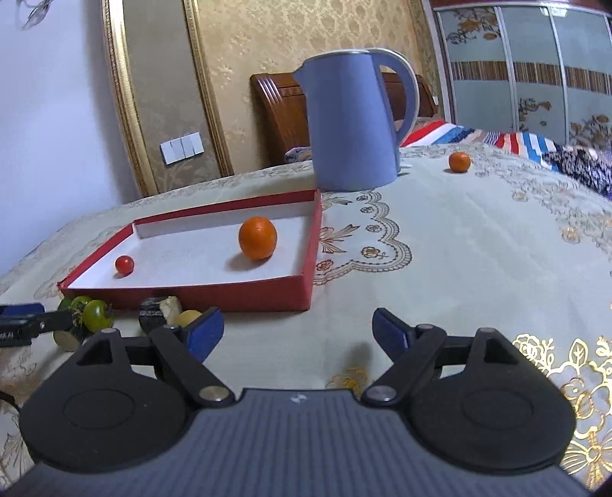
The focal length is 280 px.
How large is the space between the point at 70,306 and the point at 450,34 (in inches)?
156.12

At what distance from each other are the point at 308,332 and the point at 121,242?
0.360 meters

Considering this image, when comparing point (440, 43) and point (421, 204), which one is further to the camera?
point (440, 43)

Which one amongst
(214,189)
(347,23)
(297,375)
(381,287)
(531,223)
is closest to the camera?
(297,375)

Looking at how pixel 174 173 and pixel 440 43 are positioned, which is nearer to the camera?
pixel 174 173

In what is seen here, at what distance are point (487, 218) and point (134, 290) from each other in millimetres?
394

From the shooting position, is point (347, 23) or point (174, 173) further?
point (347, 23)

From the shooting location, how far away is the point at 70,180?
2.759 ft

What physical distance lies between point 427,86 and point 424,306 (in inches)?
112.23

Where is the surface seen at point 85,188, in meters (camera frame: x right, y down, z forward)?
(-0.846, -0.213, 0.891)

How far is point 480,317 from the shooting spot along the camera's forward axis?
167 mm

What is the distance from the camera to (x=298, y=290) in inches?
8.32

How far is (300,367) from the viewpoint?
0.556 ft

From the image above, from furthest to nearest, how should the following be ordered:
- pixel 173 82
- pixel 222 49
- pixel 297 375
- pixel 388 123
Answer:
1. pixel 222 49
2. pixel 173 82
3. pixel 388 123
4. pixel 297 375

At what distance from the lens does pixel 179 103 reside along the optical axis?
996 mm

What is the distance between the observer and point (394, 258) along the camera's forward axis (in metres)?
0.260

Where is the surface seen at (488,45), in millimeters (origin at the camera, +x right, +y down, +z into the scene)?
(2190, -2258, 2108)

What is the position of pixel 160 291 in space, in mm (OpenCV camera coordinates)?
(-121, 43, 229)

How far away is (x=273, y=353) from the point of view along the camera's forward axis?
0.607ft

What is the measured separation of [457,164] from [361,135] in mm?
190

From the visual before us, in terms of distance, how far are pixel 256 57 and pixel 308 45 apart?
393 mm

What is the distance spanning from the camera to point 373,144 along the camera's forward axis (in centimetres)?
42.7

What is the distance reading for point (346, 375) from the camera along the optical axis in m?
0.156
